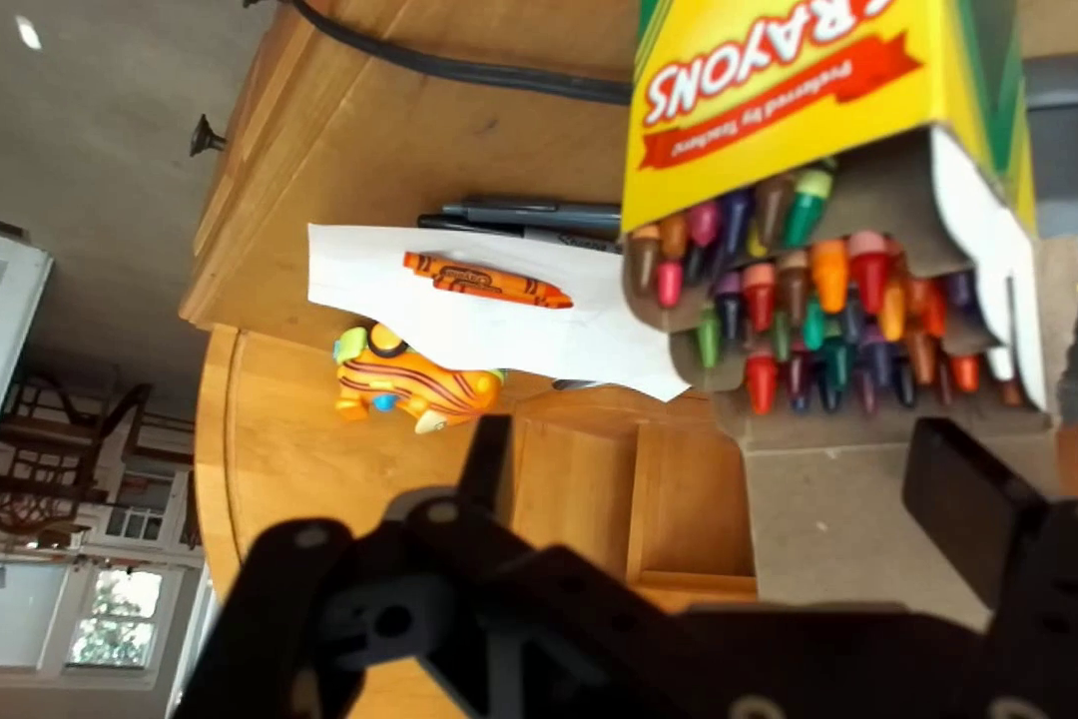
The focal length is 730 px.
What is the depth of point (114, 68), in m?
1.519
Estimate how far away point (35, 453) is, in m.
4.269
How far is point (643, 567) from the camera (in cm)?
63.0
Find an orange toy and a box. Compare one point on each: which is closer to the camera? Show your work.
Orange toy: pixel (413, 383), depth ≈ 51.0 cm
Box: pixel (774, 111), depth ≈ 14.4 cm
Depths: 14.4 < 51.0
Answer: box
